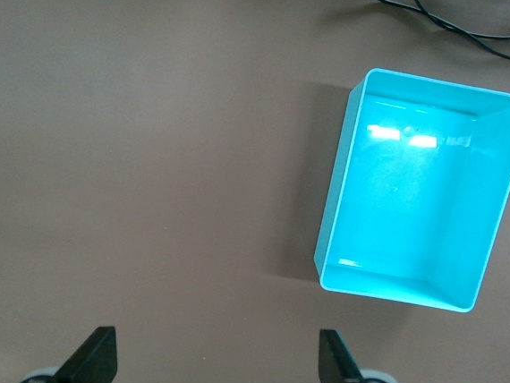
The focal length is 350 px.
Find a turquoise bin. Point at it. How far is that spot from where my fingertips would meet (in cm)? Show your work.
Where the fingertips would meet: pixel (220, 336), depth ~ 16.4 cm
Turquoise bin: pixel (429, 151), depth ~ 58.1 cm
Forward = object depth - fingertip depth = 58.1 - 16.4 = 41.7 cm
Right of the fingertips ~ 32.5 cm
Down from the fingertips ~ -16.0 cm
Distance = sqrt(forward**2 + right**2 + down**2) = sqrt(41.7**2 + 32.5**2 + (-16.0)**2) = 55.2 cm
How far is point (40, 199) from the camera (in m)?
0.59
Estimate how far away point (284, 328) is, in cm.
63.5
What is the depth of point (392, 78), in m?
0.48
